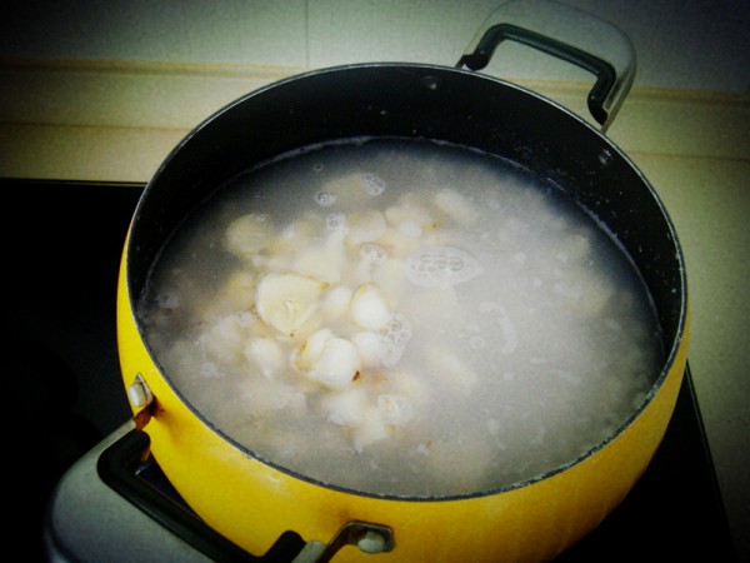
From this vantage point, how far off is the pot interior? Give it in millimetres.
488 mm.
